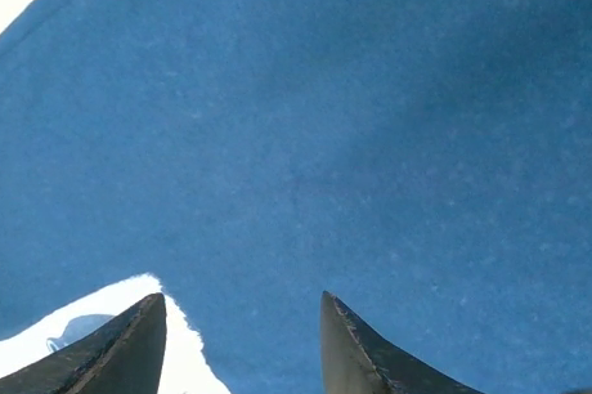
How far is the navy cloth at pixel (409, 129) from my fingertips in cm? Use a full sentence.
The distance from the fingertips to the navy cloth is 11.9cm.

